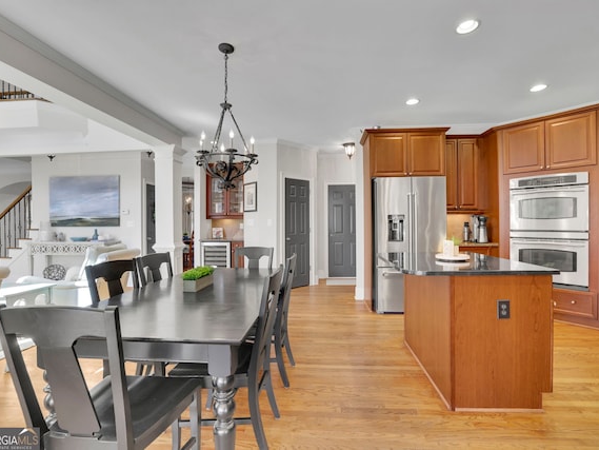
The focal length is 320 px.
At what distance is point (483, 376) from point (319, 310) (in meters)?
2.50

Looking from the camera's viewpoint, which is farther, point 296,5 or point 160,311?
point 296,5

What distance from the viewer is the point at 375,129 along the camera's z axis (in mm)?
4156

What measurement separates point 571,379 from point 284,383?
83.2 inches

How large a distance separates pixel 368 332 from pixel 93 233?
551 centimetres

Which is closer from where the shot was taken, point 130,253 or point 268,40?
point 268,40

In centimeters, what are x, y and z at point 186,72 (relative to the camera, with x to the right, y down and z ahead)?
(-102, -139, 291)

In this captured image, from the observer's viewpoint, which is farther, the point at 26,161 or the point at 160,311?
the point at 26,161

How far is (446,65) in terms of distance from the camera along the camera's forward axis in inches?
109

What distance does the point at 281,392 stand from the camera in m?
2.19

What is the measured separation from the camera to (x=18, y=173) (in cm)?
763

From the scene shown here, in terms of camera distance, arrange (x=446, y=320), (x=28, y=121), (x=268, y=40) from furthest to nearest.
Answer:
(x=28, y=121) > (x=268, y=40) > (x=446, y=320)

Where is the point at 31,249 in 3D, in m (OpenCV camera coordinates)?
(-4.80, 0.43, 5.81)

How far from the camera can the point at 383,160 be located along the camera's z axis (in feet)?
13.7

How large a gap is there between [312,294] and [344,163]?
274 centimetres

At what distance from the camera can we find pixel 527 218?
3.73 metres

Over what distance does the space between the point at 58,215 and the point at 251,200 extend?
12.2 feet

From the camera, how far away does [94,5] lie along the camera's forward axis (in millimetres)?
2044

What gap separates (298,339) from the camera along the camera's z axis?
10.4 feet

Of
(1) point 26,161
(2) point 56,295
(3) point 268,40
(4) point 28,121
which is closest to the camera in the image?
(3) point 268,40

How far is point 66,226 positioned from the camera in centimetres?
612

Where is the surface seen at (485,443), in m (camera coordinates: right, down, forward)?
(1.00, 1.16, 1.65)

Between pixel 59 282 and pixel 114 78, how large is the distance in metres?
2.21
